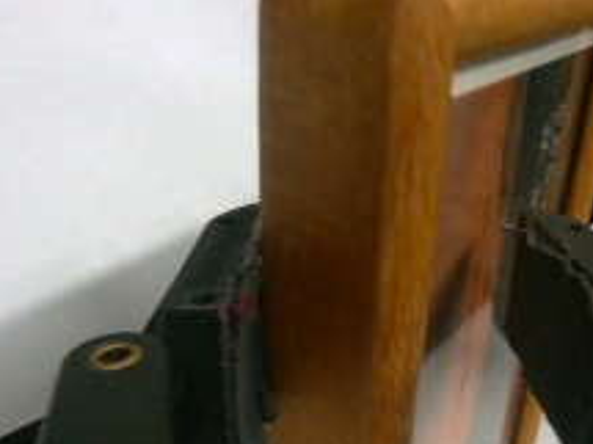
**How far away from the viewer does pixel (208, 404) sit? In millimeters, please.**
Approximately 77 mm.

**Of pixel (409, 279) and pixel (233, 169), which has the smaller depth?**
Pixel (409, 279).

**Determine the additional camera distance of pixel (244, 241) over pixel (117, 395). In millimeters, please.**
Approximately 26 mm.

